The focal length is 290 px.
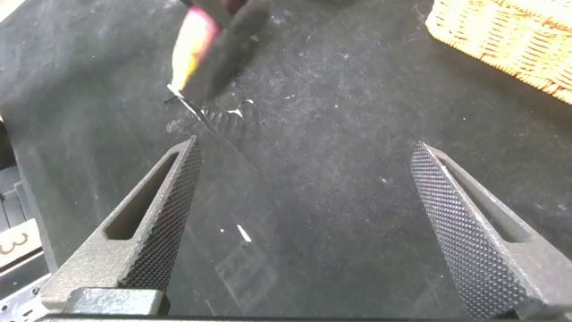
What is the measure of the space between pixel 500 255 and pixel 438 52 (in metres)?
0.260

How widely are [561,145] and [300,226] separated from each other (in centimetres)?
21.4

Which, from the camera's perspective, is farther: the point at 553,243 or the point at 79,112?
the point at 79,112

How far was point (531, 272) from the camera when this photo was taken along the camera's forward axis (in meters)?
0.070

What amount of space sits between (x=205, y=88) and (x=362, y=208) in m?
0.233

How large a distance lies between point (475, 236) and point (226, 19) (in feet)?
0.994

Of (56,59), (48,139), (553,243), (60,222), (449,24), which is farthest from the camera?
(56,59)

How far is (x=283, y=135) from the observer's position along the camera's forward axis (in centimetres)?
29.8

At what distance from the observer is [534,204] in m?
0.213

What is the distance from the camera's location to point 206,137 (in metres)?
0.327

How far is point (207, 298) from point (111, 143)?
0.773 ft

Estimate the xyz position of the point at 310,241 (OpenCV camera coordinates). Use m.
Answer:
(0.023, 0.068, 0.253)

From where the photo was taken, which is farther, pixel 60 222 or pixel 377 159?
pixel 60 222

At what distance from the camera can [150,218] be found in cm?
8.6

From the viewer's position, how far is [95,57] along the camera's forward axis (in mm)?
441

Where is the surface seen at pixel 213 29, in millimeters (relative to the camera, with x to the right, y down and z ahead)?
(-76, -145, 311)

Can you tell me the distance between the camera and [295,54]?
1.087 ft

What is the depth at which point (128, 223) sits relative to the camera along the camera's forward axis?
3.47 inches

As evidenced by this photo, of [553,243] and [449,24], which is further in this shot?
[449,24]

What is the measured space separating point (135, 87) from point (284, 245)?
29.9 centimetres

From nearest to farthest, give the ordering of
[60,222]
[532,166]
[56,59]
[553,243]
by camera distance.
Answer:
1. [553,243]
2. [532,166]
3. [60,222]
4. [56,59]

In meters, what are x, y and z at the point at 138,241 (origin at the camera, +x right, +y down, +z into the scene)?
(-0.040, 0.021, 0.079)

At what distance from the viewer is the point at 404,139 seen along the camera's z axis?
0.260 meters
